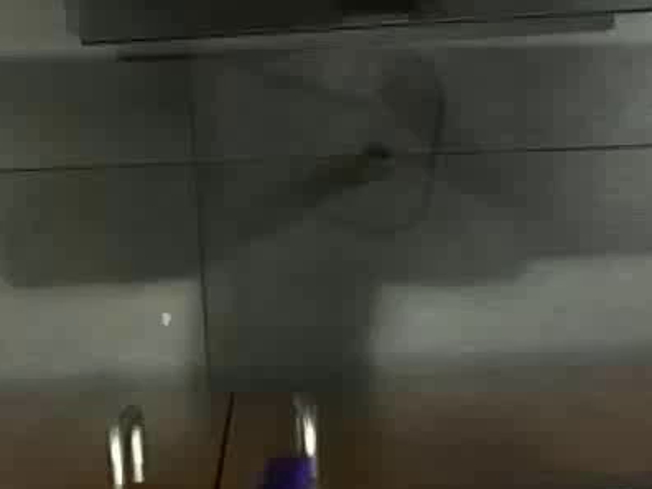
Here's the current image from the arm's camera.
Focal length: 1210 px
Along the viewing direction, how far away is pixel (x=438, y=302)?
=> 52.8 inches
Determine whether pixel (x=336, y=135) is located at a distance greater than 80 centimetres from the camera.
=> yes
